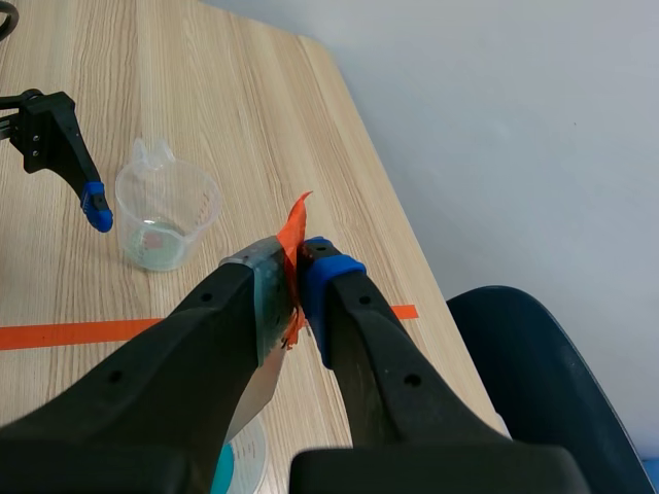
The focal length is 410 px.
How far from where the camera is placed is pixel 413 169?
3.457 feet

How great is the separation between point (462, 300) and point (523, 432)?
0.645 feet

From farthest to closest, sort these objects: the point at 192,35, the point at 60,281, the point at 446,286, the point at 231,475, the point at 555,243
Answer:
the point at 446,286
the point at 555,243
the point at 192,35
the point at 60,281
the point at 231,475

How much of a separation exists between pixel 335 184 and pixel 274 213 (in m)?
0.138

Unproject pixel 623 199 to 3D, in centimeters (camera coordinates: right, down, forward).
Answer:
(68.1, -10.8, 94.2)

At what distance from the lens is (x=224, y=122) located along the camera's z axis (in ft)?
1.981

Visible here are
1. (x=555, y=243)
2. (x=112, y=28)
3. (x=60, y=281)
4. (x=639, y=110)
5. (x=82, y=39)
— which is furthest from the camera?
(x=555, y=243)

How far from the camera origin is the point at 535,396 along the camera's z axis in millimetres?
535

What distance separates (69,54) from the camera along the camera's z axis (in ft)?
1.768

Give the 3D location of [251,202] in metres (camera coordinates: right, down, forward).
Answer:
(-0.111, -0.056, 0.537)

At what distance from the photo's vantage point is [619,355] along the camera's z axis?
1268 millimetres

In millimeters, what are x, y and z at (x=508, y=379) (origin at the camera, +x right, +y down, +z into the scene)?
(240, 188, 558)

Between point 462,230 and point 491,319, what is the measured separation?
57.4cm

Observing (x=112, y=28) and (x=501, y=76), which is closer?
(x=112, y=28)

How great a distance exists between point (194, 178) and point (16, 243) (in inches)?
6.73

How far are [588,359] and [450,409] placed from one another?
1544 mm

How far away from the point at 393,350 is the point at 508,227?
3.637ft

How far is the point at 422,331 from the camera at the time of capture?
54.4 cm

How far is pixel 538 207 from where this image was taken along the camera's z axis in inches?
40.11

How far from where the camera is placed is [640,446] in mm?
1547

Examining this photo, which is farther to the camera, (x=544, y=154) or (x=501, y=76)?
(x=544, y=154)

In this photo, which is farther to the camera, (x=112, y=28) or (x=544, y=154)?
(x=544, y=154)

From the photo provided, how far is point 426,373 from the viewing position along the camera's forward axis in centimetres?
6.8
